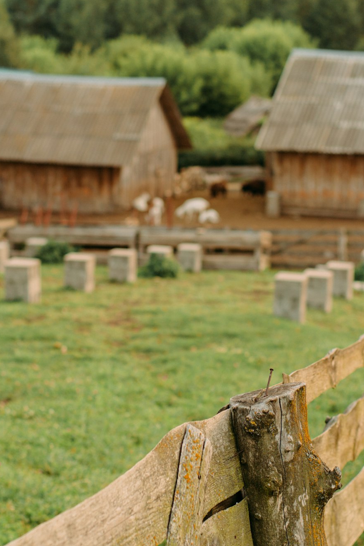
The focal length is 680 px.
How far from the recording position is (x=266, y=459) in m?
2.37

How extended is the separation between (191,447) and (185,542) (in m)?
0.29

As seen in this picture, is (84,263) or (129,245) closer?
(84,263)

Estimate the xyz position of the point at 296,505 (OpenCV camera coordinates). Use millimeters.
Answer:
(406, 827, 2433)

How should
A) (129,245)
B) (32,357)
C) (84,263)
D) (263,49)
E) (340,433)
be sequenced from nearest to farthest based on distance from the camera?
(340,433)
(32,357)
(84,263)
(129,245)
(263,49)

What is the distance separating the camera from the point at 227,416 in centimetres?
236

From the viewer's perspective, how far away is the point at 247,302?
13829mm

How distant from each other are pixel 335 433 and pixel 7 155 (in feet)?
73.0

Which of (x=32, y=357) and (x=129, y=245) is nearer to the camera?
(x=32, y=357)

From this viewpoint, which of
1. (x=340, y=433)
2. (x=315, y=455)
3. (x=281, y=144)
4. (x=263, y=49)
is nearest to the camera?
(x=315, y=455)

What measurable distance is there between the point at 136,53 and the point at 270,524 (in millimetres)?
51610

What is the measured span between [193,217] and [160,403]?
17.3 meters

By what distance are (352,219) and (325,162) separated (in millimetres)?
2253

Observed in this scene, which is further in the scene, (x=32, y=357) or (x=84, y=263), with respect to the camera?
(x=84, y=263)

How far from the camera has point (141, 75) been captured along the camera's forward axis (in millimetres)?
47904

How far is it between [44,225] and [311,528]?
775 inches

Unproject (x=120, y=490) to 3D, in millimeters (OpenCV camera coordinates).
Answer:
(-185, 650, 2047)

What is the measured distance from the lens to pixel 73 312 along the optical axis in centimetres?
1271

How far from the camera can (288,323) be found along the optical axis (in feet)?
38.9

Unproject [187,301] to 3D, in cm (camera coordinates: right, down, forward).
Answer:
(12, 59, 1384)

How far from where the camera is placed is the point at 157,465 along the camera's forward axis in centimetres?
214

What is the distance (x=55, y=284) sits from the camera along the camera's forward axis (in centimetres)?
1531

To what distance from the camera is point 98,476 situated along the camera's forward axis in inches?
244
